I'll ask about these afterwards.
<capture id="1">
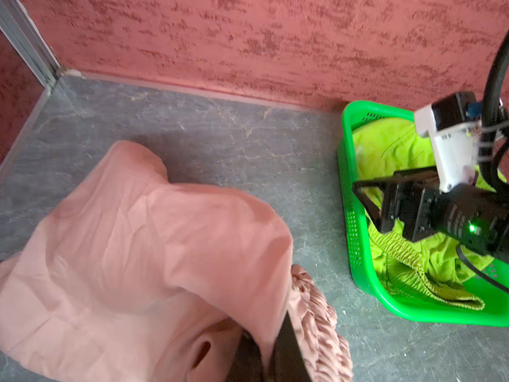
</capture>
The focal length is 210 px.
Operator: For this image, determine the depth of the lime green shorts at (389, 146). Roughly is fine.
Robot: 44 cm
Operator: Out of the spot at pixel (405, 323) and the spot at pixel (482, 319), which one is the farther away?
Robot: The spot at pixel (405, 323)
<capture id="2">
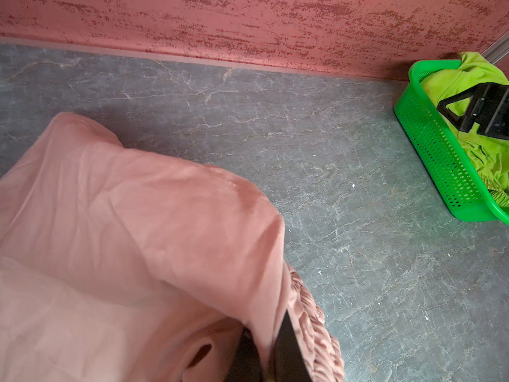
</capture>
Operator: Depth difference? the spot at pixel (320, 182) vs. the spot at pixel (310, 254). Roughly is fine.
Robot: 6 cm
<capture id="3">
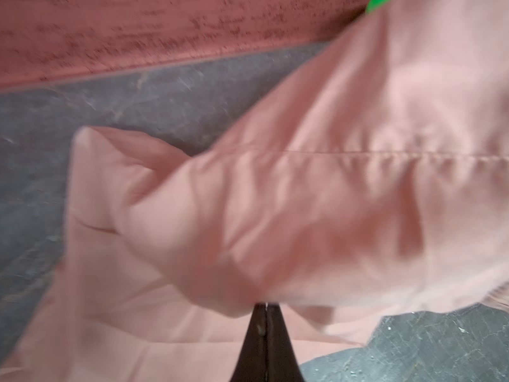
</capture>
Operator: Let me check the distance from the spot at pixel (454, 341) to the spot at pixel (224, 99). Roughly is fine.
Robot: 45 cm
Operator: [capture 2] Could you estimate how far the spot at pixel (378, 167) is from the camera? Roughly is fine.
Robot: 46 cm
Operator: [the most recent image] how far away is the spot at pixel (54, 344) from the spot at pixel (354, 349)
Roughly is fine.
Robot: 30 cm
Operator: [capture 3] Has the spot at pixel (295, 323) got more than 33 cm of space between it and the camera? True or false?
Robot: False
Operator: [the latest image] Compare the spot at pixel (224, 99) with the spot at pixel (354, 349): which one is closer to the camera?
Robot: The spot at pixel (354, 349)
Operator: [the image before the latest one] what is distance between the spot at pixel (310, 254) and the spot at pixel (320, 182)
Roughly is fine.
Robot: 13 cm
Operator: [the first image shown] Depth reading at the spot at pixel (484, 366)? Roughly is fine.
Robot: 35 cm
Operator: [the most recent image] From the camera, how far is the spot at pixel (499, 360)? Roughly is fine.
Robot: 24 cm
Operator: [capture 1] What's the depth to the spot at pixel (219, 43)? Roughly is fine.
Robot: 43 cm
